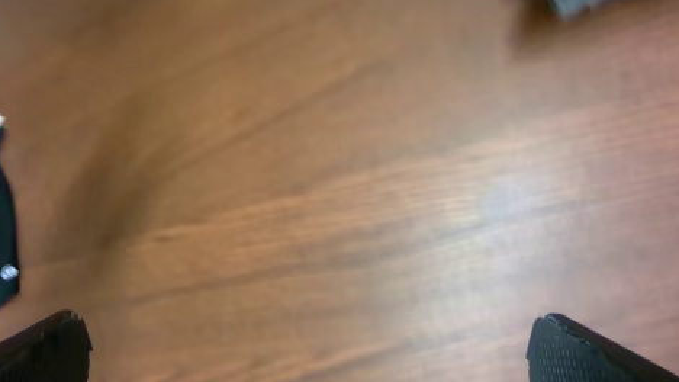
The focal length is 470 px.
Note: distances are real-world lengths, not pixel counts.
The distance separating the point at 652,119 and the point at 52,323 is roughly 45 cm.
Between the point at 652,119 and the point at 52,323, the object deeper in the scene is the point at 652,119.
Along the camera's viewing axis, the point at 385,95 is 50 cm out.
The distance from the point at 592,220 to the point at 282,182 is 30 cm.
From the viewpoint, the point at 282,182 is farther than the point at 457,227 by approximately 8 cm.
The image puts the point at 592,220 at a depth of 40 cm.
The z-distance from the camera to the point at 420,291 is 44 cm.
